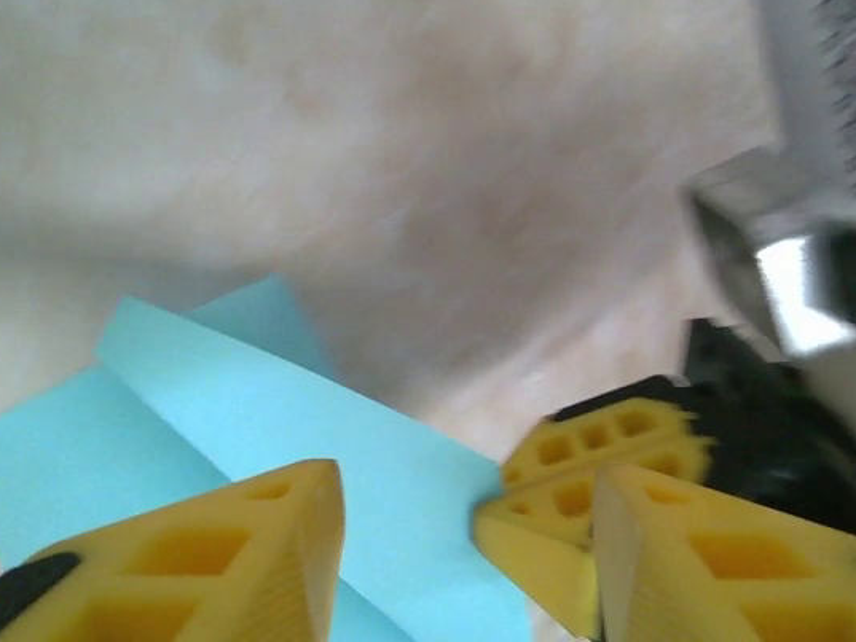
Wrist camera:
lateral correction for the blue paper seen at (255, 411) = left
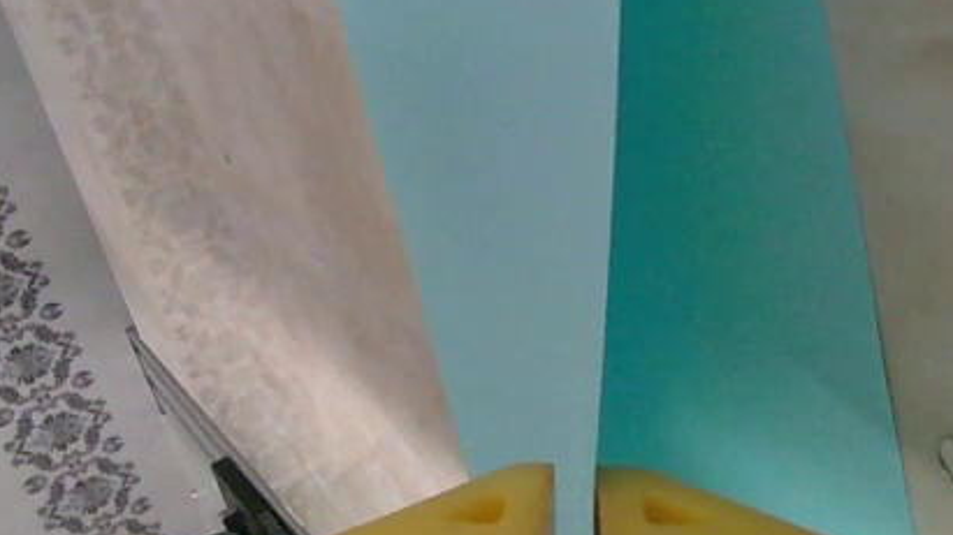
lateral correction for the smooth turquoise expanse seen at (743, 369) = right
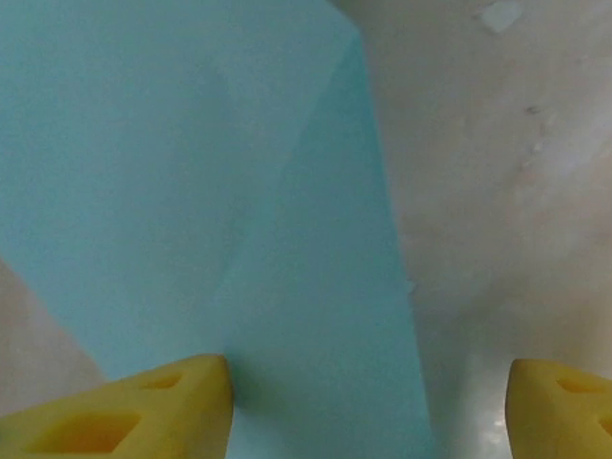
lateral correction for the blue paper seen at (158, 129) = left
